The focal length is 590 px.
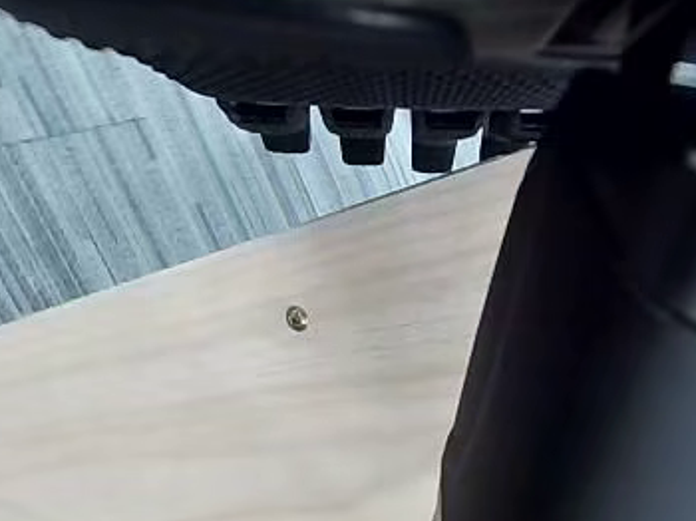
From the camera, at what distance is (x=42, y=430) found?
268 millimetres

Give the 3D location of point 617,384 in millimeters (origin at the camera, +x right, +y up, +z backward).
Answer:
(20, -9, -43)

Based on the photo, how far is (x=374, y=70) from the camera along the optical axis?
0.062m

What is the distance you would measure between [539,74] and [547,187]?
0.50 inches

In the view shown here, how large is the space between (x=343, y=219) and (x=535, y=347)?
12.0cm

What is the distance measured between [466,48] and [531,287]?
0.022 m

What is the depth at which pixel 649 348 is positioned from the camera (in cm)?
4.1

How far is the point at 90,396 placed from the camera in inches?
9.67

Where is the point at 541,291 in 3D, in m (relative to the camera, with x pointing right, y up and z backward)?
(0.016, -0.003, -0.049)

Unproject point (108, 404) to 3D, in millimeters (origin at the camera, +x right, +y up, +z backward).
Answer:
(-91, -54, -241)

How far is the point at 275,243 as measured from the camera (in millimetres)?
181

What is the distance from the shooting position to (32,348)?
258 millimetres

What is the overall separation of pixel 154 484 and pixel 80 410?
4.3 cm

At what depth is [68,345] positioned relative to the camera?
245 mm

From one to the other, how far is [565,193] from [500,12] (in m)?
0.016

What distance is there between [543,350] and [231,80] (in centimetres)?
4.8

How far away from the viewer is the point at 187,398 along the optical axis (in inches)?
8.56

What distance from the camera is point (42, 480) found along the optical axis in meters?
0.277
